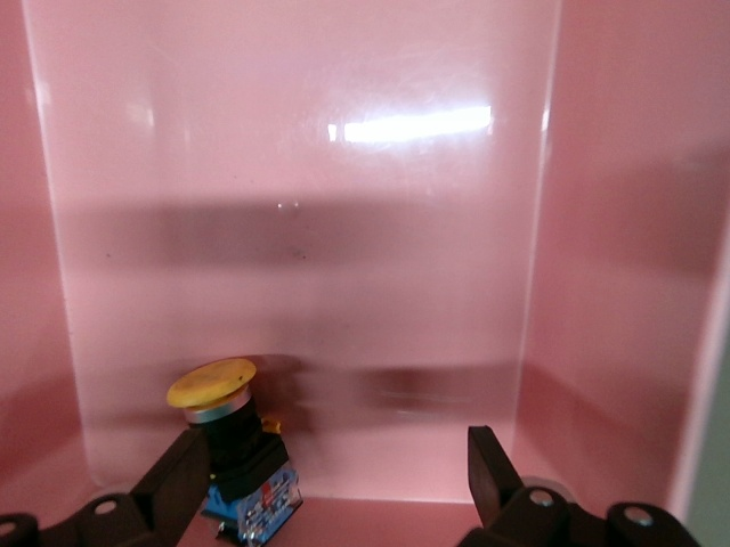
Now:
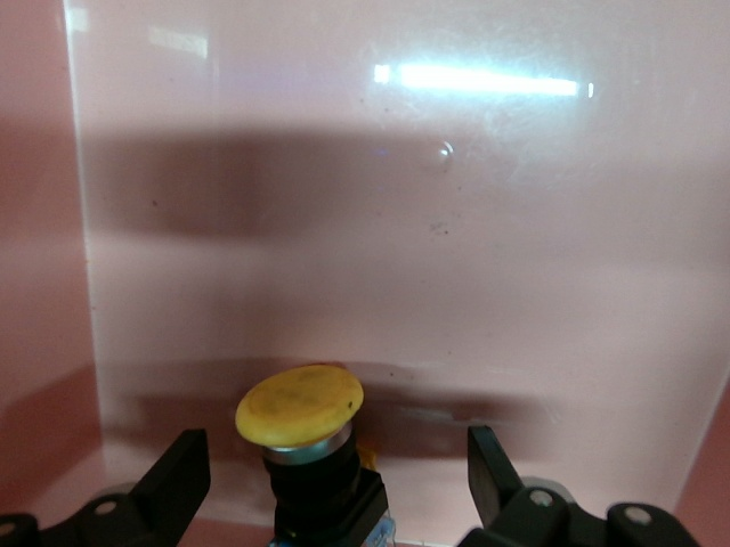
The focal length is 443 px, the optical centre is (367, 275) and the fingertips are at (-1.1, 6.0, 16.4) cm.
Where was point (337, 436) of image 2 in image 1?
[234, 400]
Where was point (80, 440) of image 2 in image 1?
[65, 430]
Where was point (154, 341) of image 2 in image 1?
[115, 352]
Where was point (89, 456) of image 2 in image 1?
[72, 443]
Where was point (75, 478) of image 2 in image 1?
[62, 458]
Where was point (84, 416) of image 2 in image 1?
[68, 413]
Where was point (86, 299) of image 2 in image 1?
[65, 326]
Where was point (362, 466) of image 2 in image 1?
[265, 430]
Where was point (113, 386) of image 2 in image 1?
[88, 389]
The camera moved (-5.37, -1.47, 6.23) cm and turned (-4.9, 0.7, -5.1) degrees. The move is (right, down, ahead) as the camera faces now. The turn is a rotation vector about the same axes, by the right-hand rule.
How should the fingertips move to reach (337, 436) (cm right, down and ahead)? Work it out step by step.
Same point in image 1: (234, 400)
Lens distortion: small
Without the rotation = (234, 400) rotated by (4.9, -0.7, 5.1) degrees = (222, 348)
Parallax in x = 222 - 337 = -115 px
Pixels from centre = 222 - 367 = -145 px
Depth = (focal length * move right - pixels from centre * move ahead) / parallax = (443 * (-5.37) - (-145) * 6.23) / (-115) = (-2378.91 - (-903.35)) / (-115) = -1475.56 / (-115) = 12.8 cm
Right of the camera = (x - centre x) * depth / focal length = (337 - 367) * 12.8 / 443 = -0.9 cm
Down from the camera = (y - centre y) * depth / focal length = (436 - 275) * 12.8 / 443 = 4.7 cm
Offset = (right, down, depth) - fingertips = (-0.9, 4.7, 12.8) - (-1.1, 6.0, 16.4) = (0.2, -1.3, -3.6) cm
If I closed now, would that point be between the fingertips? maybe
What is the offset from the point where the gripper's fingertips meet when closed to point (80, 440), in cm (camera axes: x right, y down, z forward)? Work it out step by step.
Same point in image 1: (65, 430)
Lens distortion: small
Without the rotation = (65, 430) rotated by (4.9, -0.7, 5.1) degrees = (53, 363)
Parallax in y = 363 - 440 = -77 px
Pixels from centre = 363 - 275 = 88 px
Depth = (focal length * move down - pixels from centre * move ahead) / parallax = (443 * (-1.47) - 88 * 6.23) / (-77) = (-651.21 - 548.24) / (-77) = -1199.45 / (-77) = 15.6 cm
Right of the camera = (x - centre x) * depth / focal length = (80 - 367) * 15.6 / 443 = -10.1 cm
Down from the camera = (y - centre y) * depth / focal length = (440 - 275) * 15.6 / 443 = 5.8 cm
Offset = (right, down, depth) - fingertips = (-10.1, 5.8, 15.6) - (-1.1, 6.0, 16.4) = (-9.0, -0.2, -0.8) cm
If I closed now, would that point be between the fingertips? no
